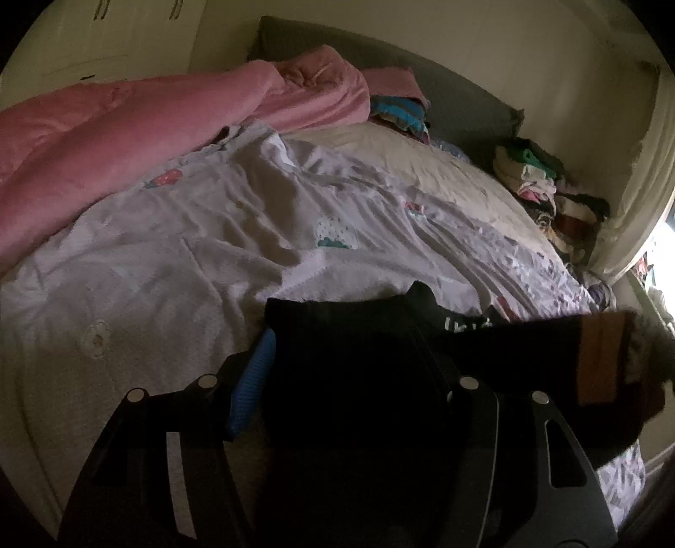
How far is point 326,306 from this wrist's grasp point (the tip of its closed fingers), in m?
0.09

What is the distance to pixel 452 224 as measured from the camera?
1.652ft

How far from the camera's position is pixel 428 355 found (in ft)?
0.31

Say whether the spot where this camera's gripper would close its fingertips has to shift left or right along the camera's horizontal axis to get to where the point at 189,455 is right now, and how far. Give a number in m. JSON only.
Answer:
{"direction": "left", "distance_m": 0.036}

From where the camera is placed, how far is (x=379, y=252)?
290 millimetres

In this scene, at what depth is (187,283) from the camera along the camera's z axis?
19.6 cm

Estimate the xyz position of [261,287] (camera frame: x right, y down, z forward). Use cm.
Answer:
(-6.4, 1.6, 21.2)

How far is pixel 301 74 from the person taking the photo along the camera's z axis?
902 millimetres

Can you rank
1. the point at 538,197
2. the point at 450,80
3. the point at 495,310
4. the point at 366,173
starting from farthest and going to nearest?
1. the point at 450,80
2. the point at 538,197
3. the point at 366,173
4. the point at 495,310

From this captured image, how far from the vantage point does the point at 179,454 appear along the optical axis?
10.7 centimetres

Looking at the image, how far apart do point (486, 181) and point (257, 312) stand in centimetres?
143.0

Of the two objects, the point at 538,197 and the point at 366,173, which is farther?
the point at 538,197

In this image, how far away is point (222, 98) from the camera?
0.40 m

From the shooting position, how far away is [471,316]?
0.28m

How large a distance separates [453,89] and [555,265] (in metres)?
1.50

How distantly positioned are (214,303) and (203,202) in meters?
0.18

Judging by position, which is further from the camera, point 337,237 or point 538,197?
point 538,197

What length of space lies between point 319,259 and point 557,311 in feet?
1.74

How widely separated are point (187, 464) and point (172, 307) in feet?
0.55

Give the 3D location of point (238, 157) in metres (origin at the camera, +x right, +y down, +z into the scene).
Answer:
(-0.180, -0.203, 0.419)

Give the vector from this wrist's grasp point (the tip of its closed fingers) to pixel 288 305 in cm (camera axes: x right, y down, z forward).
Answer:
(-3.7, -0.6, 6.6)

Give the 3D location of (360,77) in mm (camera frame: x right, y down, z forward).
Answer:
(126, -1025, 1115)

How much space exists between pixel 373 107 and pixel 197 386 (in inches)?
59.03

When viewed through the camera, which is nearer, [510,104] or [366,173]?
[366,173]

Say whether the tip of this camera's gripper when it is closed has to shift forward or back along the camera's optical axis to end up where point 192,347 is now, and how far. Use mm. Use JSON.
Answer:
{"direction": "forward", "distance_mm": 32}

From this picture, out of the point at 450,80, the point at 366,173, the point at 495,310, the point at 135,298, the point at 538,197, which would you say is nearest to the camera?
the point at 135,298

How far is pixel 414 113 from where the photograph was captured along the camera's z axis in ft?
4.18
